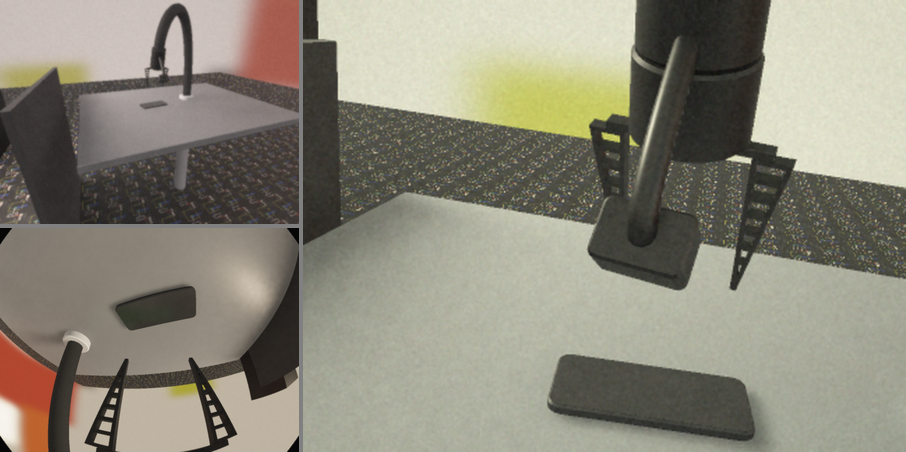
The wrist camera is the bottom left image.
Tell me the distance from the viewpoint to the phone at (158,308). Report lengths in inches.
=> The depth is 7.8 in.
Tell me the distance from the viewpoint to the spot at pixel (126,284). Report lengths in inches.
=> The depth is 6.5 in.
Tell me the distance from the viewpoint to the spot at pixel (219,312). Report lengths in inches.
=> The depth is 8.3 in.
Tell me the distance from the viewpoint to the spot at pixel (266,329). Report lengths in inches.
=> The depth is 12.2 in.
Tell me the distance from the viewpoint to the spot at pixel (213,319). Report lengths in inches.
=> The depth is 9.0 in.
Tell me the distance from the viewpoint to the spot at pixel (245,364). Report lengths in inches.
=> The depth is 48.4 in.
